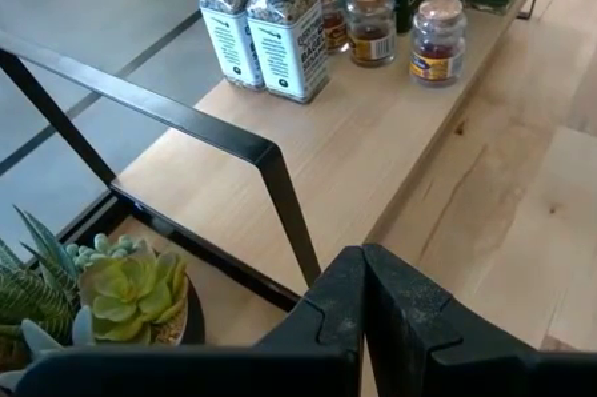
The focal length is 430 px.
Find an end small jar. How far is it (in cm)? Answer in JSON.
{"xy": [440, 21], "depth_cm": 30.7}
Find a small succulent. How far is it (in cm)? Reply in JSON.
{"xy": [132, 285], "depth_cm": 23.7}
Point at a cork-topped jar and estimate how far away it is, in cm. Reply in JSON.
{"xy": [336, 5], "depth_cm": 35.7}
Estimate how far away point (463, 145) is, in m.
0.365
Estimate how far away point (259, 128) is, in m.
0.346
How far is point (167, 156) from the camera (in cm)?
34.0
